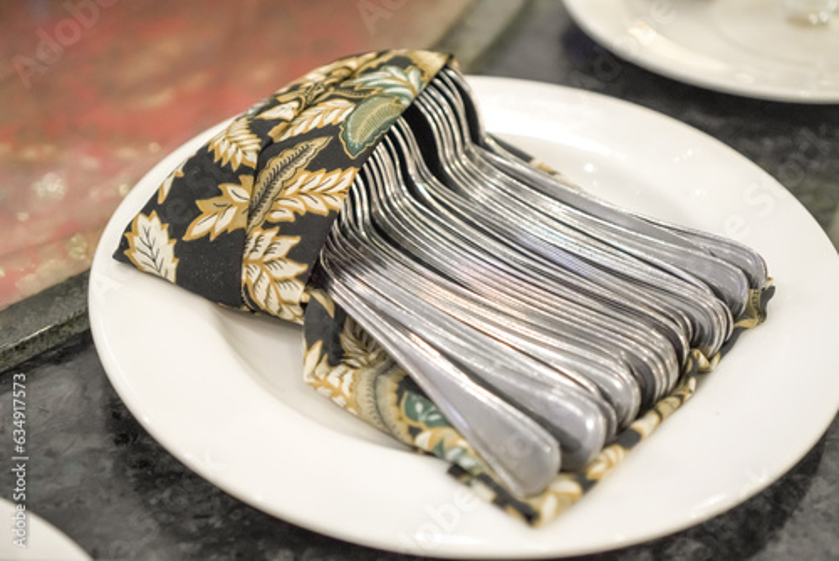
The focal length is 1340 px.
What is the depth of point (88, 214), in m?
0.619
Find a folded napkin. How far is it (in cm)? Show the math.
Location: (286, 227)
Opposite edges: (210, 141), (588, 489)
Size in pixels = sqrt((588 - 210)**2 + (489 - 141)**2) = 514 px
Physical size ~ 19.5 cm
Depth = focal length * physical size / size in pixels = 1340 * 19.5 / 514 = 50.8 cm
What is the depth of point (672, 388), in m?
0.474
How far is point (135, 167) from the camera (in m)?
0.664
